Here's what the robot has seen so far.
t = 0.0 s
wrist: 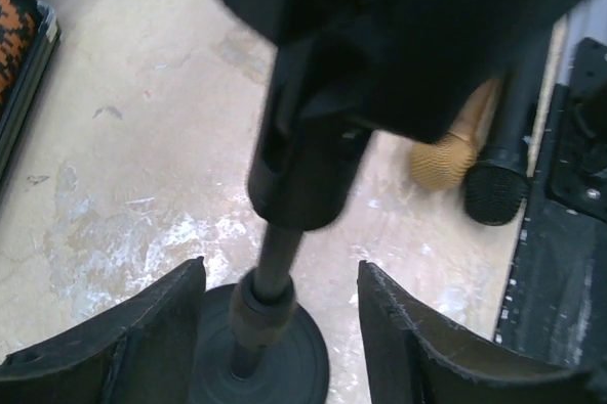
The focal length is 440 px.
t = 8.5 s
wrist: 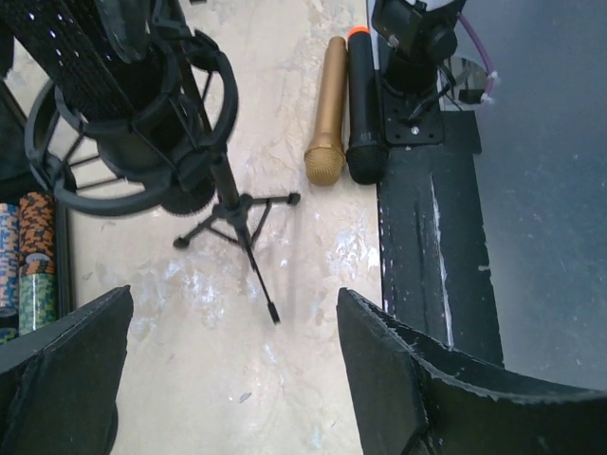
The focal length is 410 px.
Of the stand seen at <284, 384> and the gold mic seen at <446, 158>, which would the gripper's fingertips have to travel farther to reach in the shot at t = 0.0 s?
the gold mic
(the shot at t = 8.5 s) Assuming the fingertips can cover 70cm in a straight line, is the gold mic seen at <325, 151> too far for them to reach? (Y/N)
N
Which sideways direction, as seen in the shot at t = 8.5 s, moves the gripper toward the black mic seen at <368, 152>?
right
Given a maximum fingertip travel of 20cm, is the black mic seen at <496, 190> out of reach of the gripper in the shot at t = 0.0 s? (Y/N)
Y
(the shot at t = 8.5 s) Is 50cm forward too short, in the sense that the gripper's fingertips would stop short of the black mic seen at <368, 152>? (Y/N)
N
